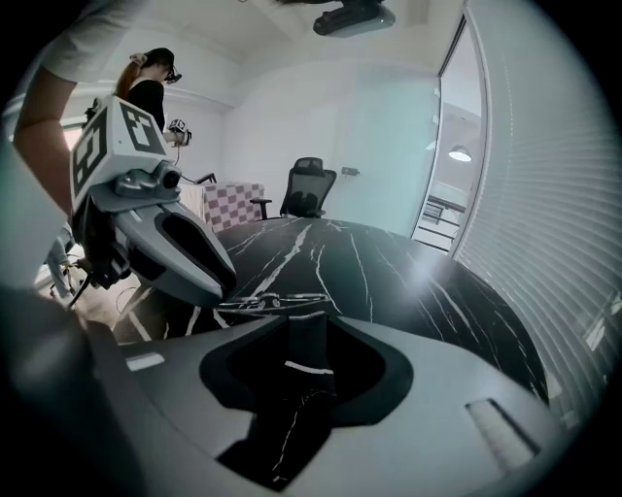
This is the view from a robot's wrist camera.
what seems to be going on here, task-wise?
Someone seems to be using hand-held grippers with printed markers, maybe to record a demonstration at the table.
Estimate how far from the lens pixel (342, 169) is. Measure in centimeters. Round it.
approximately 148 centimetres
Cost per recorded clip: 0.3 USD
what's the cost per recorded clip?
0.3 USD
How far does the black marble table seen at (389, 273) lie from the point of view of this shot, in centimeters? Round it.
approximately 28 centimetres
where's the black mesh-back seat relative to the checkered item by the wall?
The black mesh-back seat is just to the right of the checkered item.
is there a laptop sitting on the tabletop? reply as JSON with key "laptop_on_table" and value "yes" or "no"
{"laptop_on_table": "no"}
